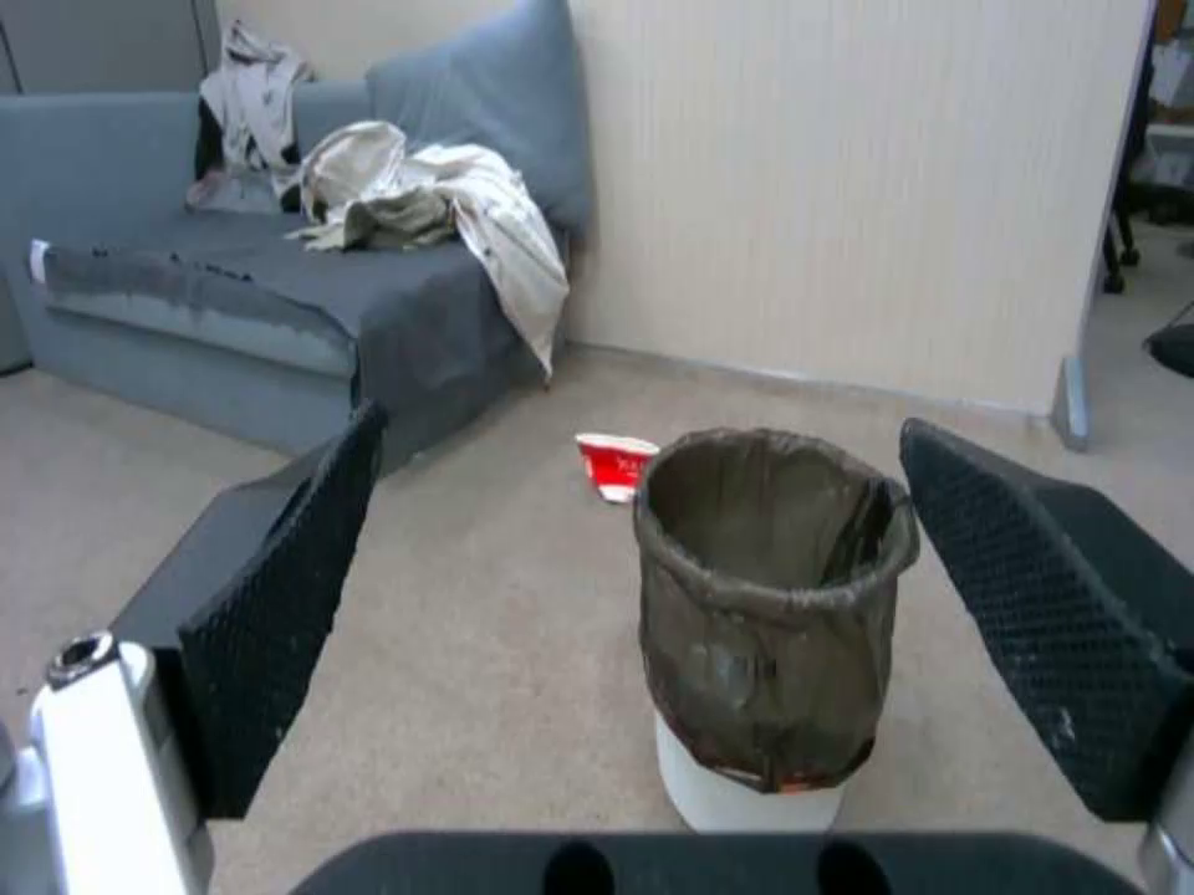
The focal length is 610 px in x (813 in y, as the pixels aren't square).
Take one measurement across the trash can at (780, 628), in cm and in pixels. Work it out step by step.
Real span: about 21.4 cm
Edge pixels: (639, 630), (892, 627)
Span in pixels = sqrt((892 - 639)^2 + (630 - 627)^2) = 253 px
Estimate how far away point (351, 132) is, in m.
1.47
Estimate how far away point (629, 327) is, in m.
1.66
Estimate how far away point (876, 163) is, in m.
1.31
